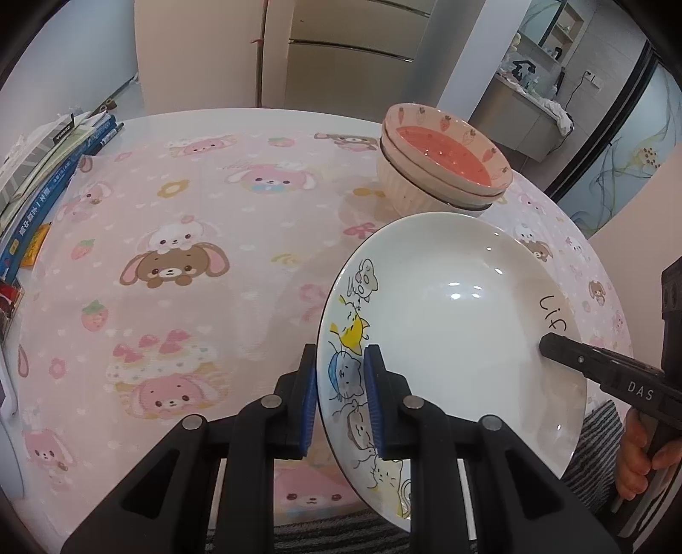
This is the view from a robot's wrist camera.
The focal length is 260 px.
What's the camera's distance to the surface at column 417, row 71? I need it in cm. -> Close to 111.7 centimetres.
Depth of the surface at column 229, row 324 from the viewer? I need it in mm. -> 163 millimetres or so.
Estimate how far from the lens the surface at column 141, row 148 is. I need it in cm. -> About 23.0 centimetres from the camera.
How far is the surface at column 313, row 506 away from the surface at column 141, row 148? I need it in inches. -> Best guess: 16.1 inches.
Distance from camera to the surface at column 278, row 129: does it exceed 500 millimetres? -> no
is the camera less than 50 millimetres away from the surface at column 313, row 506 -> no
